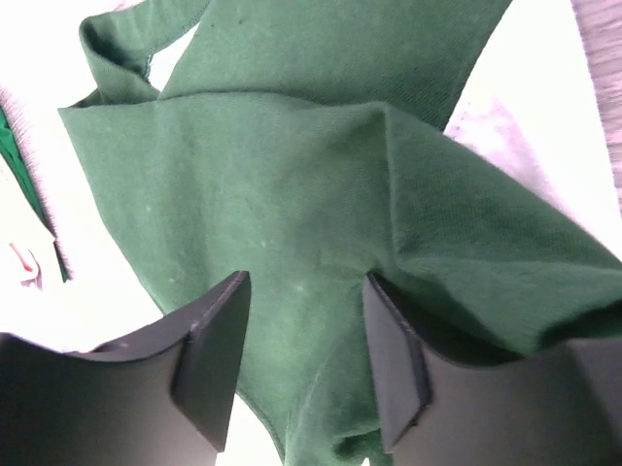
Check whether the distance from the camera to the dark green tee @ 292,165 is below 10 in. yes
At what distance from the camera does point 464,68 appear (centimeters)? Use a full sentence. Point 464,68 lies at roughly 10.7 cm from the camera.
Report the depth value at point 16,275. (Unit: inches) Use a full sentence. Point 16,275 has a depth from the camera of 16.9 in.
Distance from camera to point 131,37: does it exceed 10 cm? yes
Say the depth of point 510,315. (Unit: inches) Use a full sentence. Measured from the camera, point 510,315 is 3.6 in away.
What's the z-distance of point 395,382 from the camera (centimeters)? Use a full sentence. From where the picture was taken, point 395,382 is about 9.4 cm away.
